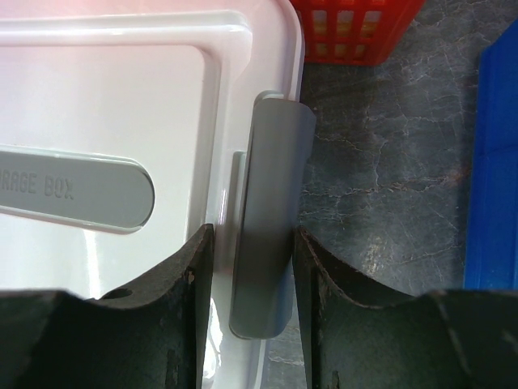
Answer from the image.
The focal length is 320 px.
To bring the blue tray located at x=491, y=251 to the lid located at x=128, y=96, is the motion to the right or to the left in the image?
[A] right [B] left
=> B
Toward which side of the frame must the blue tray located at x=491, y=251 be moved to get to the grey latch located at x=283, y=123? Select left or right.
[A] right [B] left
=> B
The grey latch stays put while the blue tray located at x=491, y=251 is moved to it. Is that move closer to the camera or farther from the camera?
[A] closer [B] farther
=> A
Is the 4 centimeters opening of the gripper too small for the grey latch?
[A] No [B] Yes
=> A
